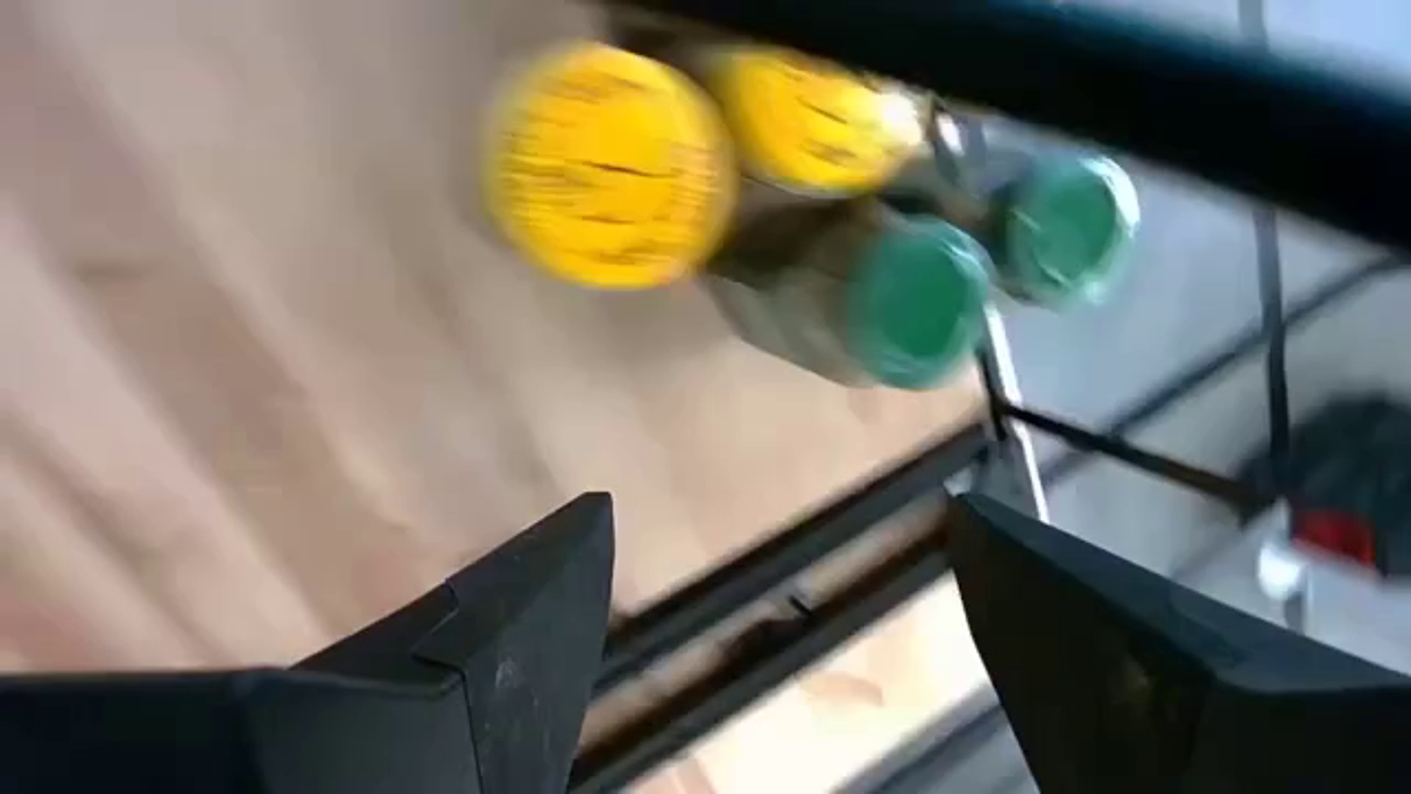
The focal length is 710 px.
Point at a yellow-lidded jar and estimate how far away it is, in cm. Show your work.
Position in the image: (609, 175)
Edge pixels: (492, 130), (730, 209)
Apparent span = √((730 - 492)² + (209 - 130)²) = 251 px
Physical span ≈ 5.3 cm
Depth = focal length · physical span / apparent span = 710 · 5.3 / 251 = 15.0 cm
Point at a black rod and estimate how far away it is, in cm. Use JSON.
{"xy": [669, 625], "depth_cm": 33.3}
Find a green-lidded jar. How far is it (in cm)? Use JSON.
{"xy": [849, 285], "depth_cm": 17.7}
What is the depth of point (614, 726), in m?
0.349
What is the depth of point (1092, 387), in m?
1.630
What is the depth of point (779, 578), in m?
0.350
